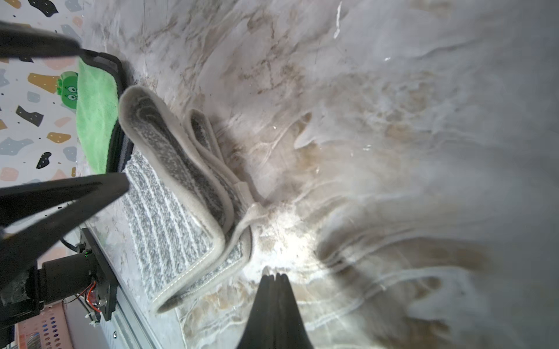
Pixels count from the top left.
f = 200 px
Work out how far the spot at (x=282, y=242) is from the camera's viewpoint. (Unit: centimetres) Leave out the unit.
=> 12.6
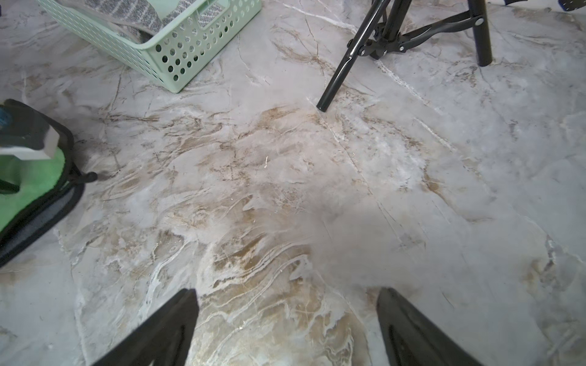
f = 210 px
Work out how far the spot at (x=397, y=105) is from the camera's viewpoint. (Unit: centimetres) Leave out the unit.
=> 30.4
